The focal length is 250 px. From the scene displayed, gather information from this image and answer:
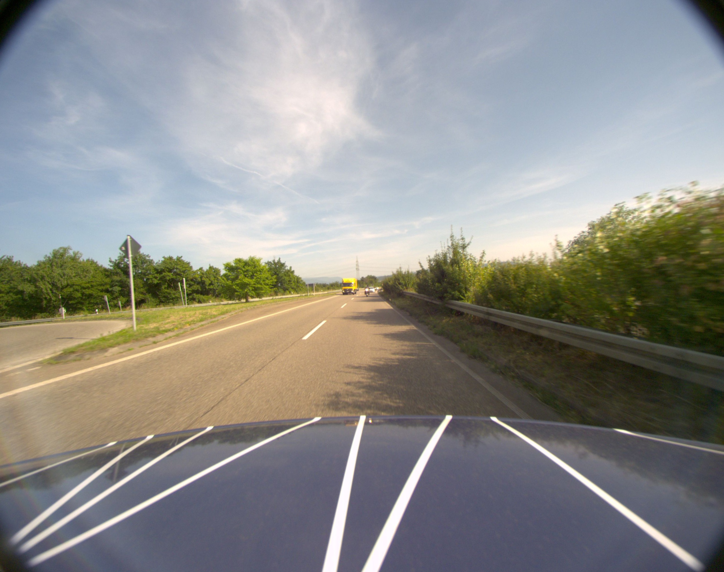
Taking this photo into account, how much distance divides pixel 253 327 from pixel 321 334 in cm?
375

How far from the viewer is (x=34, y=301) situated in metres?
33.6

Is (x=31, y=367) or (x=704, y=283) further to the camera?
(x=31, y=367)

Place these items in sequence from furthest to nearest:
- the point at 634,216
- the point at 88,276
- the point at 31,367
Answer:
the point at 88,276 > the point at 634,216 > the point at 31,367

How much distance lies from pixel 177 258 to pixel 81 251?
10972 millimetres

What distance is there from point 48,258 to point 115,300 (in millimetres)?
8555

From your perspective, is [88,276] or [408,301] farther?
[88,276]

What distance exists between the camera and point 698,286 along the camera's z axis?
226cm

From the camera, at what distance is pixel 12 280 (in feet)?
109

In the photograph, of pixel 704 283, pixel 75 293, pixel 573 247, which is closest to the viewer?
pixel 704 283

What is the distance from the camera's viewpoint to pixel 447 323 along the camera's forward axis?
352 inches

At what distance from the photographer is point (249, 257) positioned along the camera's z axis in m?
31.5

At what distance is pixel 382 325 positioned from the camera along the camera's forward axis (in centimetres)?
1065

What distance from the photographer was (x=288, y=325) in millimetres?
11580

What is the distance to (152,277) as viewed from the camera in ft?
119

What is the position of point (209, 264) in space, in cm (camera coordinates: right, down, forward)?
(-2772, -436, 4589)

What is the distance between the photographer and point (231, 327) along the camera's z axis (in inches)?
447

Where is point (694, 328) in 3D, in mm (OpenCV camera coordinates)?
(2974, 356, 2286)

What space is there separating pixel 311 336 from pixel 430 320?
186 inches

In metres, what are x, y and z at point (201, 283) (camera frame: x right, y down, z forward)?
(-28.83, -0.89, 45.39)

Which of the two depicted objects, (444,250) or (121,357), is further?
(444,250)

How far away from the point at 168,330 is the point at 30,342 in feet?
27.4

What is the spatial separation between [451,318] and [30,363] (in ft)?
41.4
